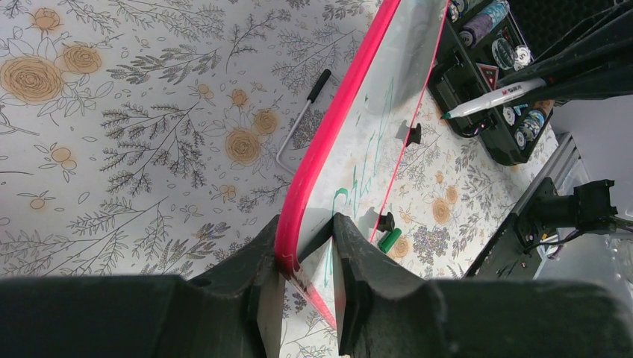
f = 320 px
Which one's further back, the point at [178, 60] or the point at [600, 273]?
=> the point at [600, 273]
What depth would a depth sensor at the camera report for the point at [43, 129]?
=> about 25.8cm
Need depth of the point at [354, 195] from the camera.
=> about 17.5cm
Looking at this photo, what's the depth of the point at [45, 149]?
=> about 25.7cm
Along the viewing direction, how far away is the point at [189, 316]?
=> about 4.0cm
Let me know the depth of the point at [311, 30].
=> about 42.3cm
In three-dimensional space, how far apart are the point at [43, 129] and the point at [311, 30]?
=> about 31.4cm
